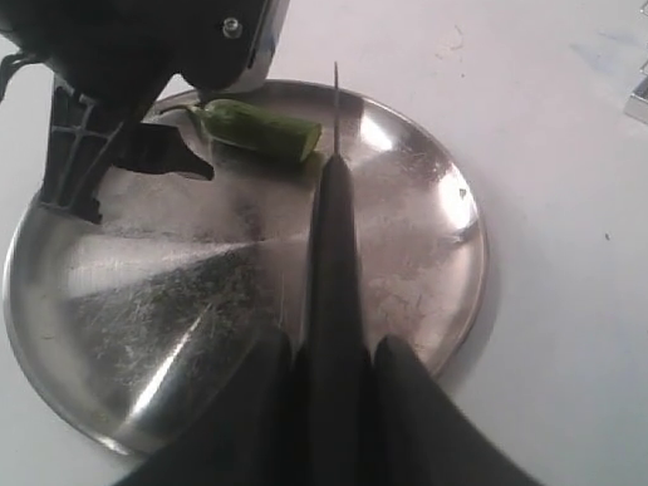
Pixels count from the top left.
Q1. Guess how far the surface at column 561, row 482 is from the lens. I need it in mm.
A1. Approximately 286 mm.

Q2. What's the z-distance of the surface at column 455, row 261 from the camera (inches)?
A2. The depth is 14.2 in.

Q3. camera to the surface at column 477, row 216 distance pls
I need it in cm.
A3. Somewhere near 37.7 cm.

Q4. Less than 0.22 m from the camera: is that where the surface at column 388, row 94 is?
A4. No

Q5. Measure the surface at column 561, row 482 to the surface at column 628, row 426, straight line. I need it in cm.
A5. Looks like 4.4 cm.

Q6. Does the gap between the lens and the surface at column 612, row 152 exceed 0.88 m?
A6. No

